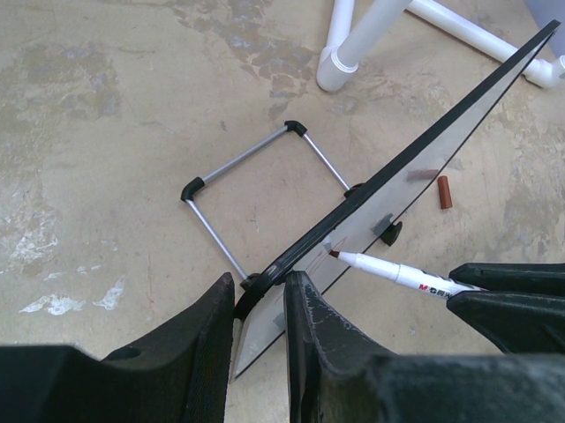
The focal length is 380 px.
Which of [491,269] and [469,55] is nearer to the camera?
[491,269]

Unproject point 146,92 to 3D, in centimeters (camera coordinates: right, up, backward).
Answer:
(-13.1, 11.4, -36.6)

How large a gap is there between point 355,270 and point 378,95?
226mm

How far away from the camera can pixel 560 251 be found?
0.510 m

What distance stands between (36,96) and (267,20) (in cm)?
25.9

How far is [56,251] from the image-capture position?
0.300 m

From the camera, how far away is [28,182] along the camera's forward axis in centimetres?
30.7

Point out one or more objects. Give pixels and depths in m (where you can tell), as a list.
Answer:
- small red cap (444, 191): 0.455 m
- wire stand (259, 185)

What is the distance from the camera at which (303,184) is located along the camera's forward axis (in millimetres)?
398

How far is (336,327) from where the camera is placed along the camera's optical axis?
89mm

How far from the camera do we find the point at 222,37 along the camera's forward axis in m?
0.417

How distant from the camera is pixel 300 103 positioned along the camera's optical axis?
1.401 feet

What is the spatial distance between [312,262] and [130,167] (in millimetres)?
243

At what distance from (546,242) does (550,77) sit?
264 millimetres

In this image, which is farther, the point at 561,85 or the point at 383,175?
the point at 561,85

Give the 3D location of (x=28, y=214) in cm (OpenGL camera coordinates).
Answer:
(-20.1, -0.3, -30.0)

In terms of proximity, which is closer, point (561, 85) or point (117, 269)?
point (117, 269)

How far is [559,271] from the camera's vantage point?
16.1 centimetres
